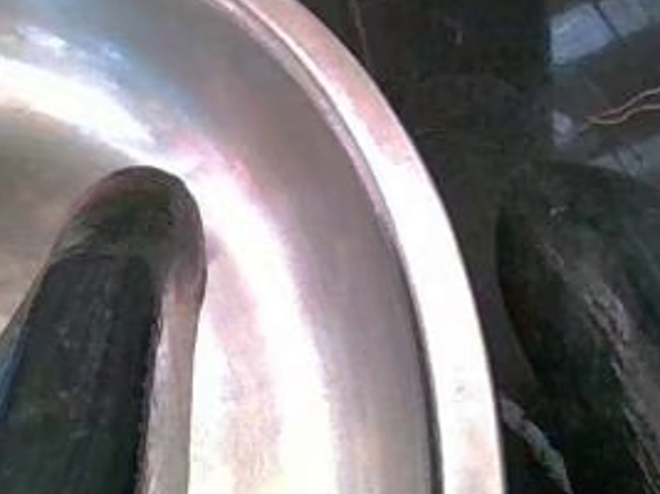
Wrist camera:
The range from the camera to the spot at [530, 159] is 0.14 metres.
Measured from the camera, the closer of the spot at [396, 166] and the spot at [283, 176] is the spot at [396, 166].
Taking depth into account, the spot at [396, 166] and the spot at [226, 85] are 0.04 metres apart.
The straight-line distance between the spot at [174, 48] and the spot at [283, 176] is 0.03 metres.
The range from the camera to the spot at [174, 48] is 0.14 metres.
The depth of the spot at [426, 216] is 0.10 metres.
